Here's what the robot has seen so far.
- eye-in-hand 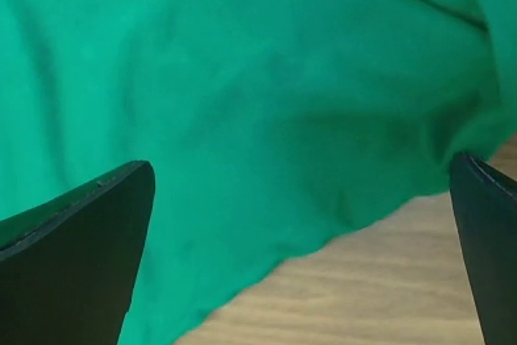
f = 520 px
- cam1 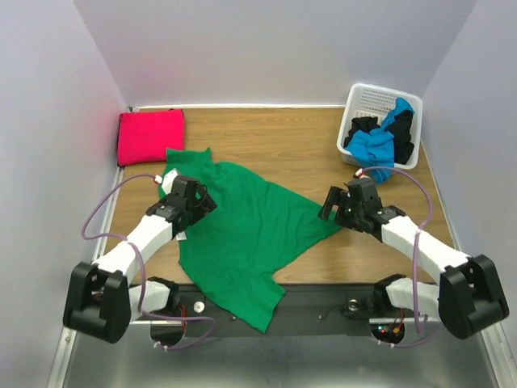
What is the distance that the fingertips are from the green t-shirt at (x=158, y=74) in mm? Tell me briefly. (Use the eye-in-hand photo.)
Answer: Measured at the fingertips, my distance to the green t-shirt at (x=158, y=74) is 87mm.
